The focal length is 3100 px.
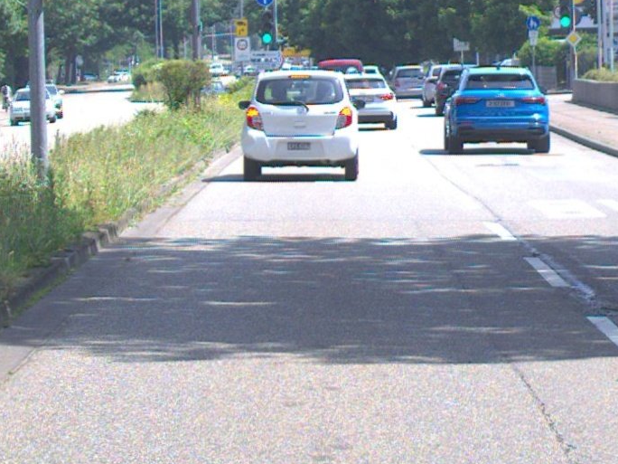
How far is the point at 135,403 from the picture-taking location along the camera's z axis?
45.8 feet

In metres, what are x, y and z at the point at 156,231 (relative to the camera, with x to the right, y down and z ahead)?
(-1.41, -0.01, 28.69)

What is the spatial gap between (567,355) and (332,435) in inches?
146

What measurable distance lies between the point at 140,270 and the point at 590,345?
6.82 meters

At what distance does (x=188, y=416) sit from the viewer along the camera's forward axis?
13.4m

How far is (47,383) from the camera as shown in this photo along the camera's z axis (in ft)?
48.6

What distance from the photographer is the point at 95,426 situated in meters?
13.1

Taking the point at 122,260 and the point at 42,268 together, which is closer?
the point at 42,268

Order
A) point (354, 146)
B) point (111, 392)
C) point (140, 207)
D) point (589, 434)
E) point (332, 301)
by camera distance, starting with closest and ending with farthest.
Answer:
point (589, 434)
point (111, 392)
point (332, 301)
point (140, 207)
point (354, 146)

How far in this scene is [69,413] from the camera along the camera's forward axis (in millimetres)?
13539

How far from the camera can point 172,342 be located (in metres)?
17.2

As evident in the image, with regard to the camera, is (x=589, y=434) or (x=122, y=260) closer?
(x=589, y=434)

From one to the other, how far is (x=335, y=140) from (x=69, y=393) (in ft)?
90.5

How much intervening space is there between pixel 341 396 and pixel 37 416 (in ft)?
5.13

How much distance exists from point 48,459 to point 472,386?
10.9ft

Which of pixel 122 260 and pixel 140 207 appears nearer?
pixel 122 260

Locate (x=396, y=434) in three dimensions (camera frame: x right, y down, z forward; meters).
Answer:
(0.36, 0.83, 12.85)

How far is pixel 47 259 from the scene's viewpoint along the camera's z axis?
20976 mm

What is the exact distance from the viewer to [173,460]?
473 inches

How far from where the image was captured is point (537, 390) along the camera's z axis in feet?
48.0

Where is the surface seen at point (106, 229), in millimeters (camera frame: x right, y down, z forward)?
(-1639, -20, 25070)

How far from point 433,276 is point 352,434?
31.5 feet

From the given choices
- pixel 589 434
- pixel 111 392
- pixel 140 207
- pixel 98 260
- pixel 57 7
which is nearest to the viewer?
pixel 589 434
